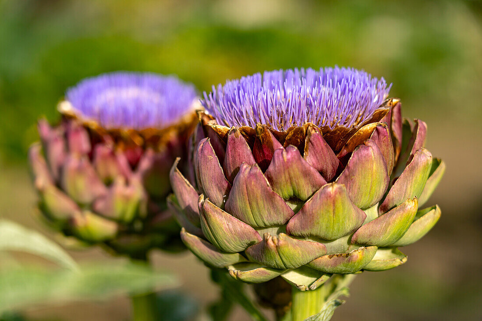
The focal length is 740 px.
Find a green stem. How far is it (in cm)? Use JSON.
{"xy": [307, 302], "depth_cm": 34.5}
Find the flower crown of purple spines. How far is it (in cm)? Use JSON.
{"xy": [298, 97], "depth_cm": 32.4}
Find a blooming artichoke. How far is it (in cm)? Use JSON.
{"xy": [305, 177], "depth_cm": 30.6}
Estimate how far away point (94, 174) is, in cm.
42.8
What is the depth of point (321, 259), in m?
0.311
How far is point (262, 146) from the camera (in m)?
0.320
